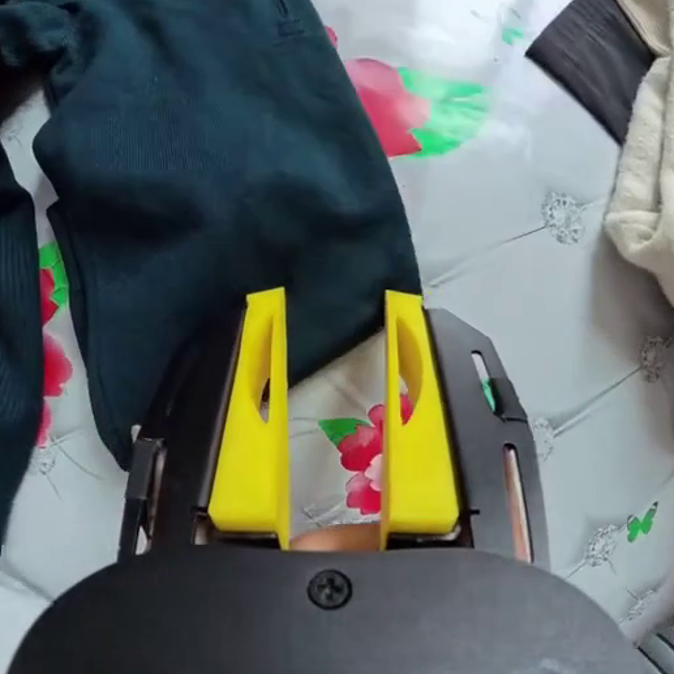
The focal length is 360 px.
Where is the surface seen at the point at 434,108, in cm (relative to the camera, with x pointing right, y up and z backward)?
(6.0, 13.3, -18.6)

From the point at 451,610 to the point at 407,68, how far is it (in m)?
0.25

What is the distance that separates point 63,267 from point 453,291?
0.22 m

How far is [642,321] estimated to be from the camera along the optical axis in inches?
7.80

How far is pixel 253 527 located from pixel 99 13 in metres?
0.29

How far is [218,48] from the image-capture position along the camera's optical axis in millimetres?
152

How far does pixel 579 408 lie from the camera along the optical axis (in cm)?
19.4

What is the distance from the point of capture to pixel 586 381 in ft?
0.64

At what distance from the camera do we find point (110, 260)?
0.509ft

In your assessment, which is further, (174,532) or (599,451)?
(599,451)

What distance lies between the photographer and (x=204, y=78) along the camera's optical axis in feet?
0.50

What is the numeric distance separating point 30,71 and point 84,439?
10.50 inches

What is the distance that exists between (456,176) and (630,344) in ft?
0.52

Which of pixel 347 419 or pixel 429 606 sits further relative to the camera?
pixel 347 419

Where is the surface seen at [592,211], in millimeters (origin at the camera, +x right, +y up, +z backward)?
(166, 76, -194)

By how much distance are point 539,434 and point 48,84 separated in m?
0.39

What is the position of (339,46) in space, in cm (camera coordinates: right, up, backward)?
(0.4, 17.9, -18.2)

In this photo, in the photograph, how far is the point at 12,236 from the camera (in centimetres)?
15.1

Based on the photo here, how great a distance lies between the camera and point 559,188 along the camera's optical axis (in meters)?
0.19

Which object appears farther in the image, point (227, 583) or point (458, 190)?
point (458, 190)

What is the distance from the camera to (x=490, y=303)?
0.613ft
